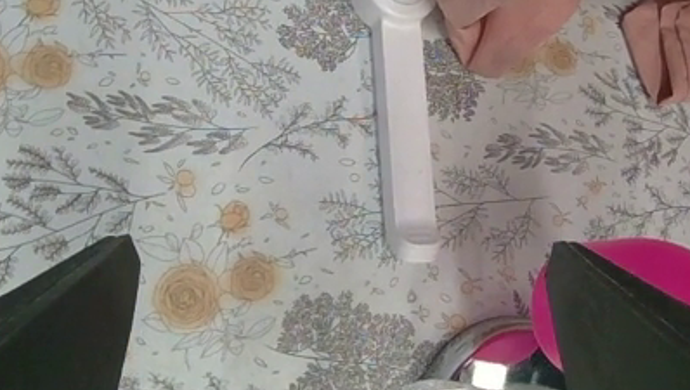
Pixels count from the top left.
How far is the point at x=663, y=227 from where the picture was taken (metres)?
The point at x=663, y=227 lies at roughly 0.565 m from the camera.
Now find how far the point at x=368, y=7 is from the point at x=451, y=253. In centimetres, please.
Straight-line distance, the point at x=451, y=253 to the point at x=368, y=7: 17.5 cm.
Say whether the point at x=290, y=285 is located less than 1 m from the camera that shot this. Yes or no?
Yes
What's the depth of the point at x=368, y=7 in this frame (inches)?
Along the camera's viewing axis, the point at x=368, y=7 is 19.5 in out.
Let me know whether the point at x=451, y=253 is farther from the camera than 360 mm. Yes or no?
Yes
